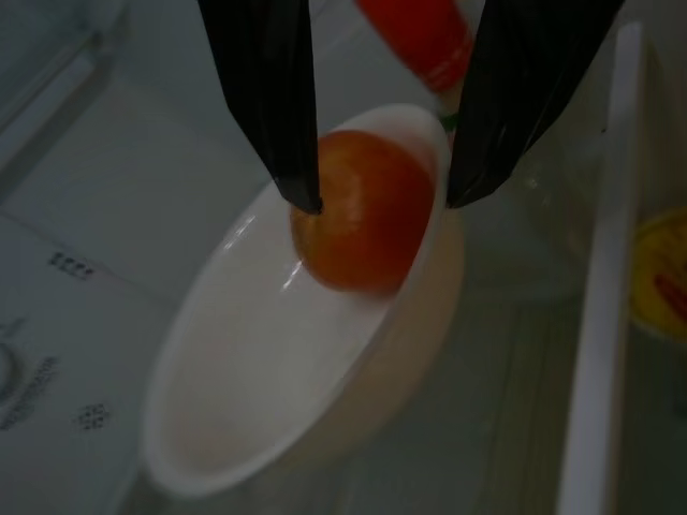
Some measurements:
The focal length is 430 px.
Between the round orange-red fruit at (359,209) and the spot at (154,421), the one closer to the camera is the round orange-red fruit at (359,209).
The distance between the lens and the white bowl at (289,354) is 7.9 in.
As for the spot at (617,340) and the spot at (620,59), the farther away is the spot at (620,59).
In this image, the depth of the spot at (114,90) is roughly 12.9 in.
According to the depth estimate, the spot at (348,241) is 5.2 in from the camera.
